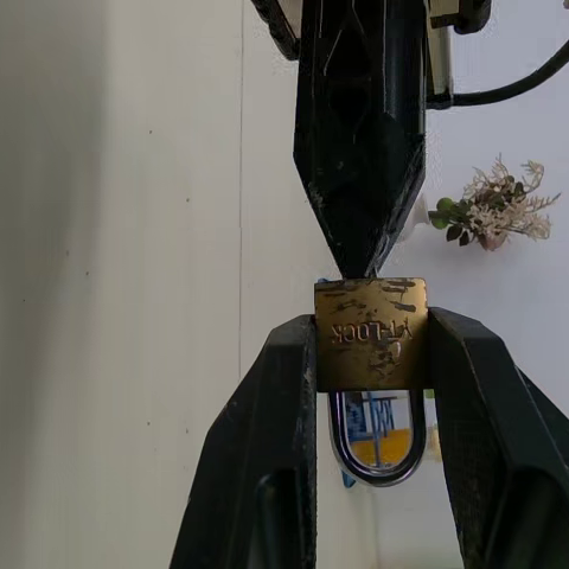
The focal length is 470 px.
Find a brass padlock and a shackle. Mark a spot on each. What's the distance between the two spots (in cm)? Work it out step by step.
Brass padlock: at (371, 332), depth ≈ 9.6 cm
Shackle: at (376, 441), depth ≈ 52.5 cm
Difference in the image plane ≈ 17.9 cm
Depth difference = 52.5 - 9.6 = 42.9 cm
Straight-line distance = √(difference in the image plane² + depth difference²) = √(17.9² + 42.9²) = 46.5 cm
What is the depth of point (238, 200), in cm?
37.0
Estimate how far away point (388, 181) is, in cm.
9.8
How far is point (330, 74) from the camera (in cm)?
9.6
